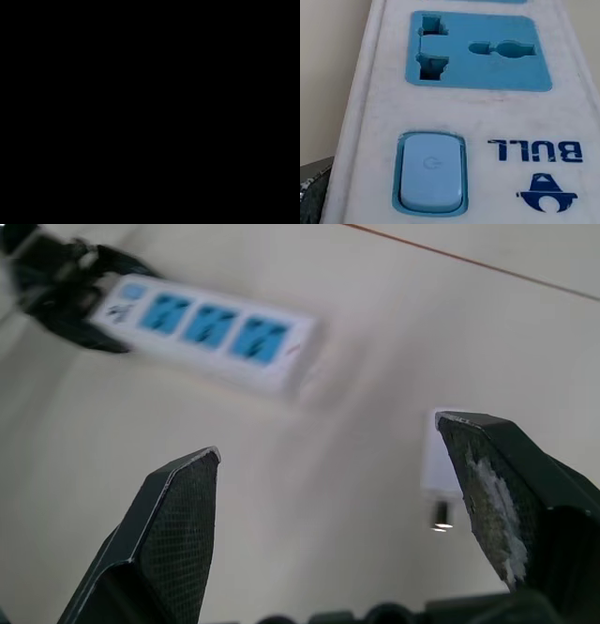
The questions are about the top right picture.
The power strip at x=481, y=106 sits 91 mm from the camera.
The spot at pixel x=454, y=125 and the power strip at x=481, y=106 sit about 8 mm from each other.
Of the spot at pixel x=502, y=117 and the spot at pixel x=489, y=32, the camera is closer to the spot at pixel x=502, y=117.
